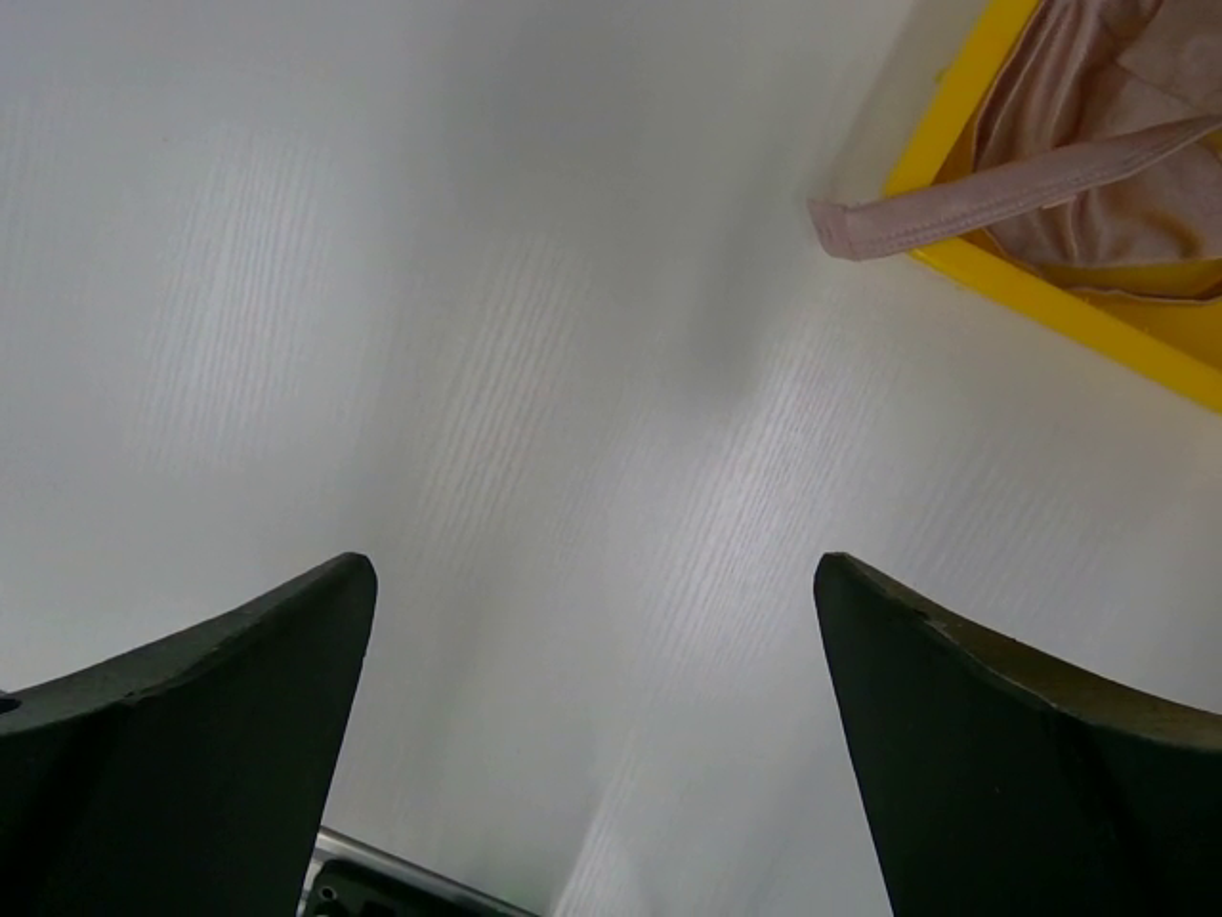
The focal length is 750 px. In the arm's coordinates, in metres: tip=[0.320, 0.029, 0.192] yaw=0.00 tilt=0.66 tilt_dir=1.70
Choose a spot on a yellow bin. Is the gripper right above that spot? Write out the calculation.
Yellow bin: at (1152, 352)
Where the gripper would land: (638, 423)
Gap right in the picture: about 0.167 m
Gap up in the picture: about 0.038 m
Picture right, in the arm's axes = (cos(yaw), sin(yaw)) = (cos(0.00), sin(0.00)) = (1.000, 0.000)
Picture up, in the arm's axes = (-sin(yaw), cos(yaw)) = (0.000, 1.000)
Move = gap right * picture right + gap up * picture up = 0.167 * (1.000, 0.000) + 0.038 * (0.000, 1.000) = (0.167, 0.038) m
Target = tip + move = (0.320, 0.029) + (0.167, 0.038) = (0.487, 0.067) m
Length of the move = sqrt(0.167^2 + 0.038^2) = 0.171 m
Lined up (within 0.02 m)? 0.171 >= 0.02, so no
